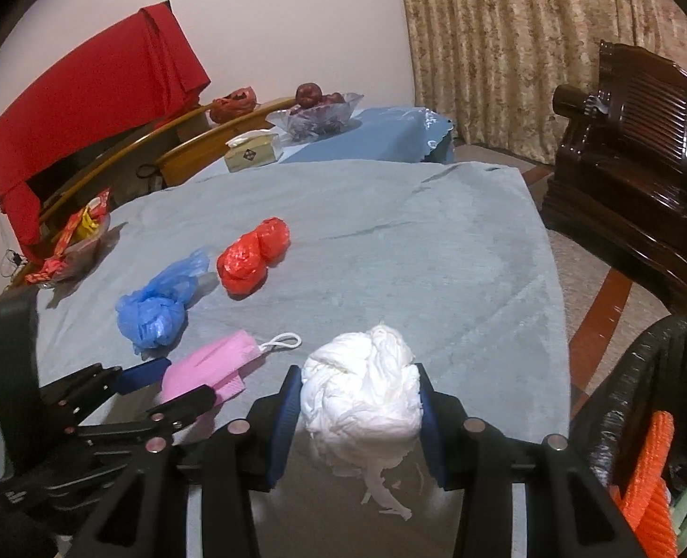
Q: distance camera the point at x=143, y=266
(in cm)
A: 37.9
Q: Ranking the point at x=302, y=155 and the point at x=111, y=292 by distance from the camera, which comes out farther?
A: point at x=302, y=155
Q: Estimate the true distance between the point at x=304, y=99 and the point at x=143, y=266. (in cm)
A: 54.8
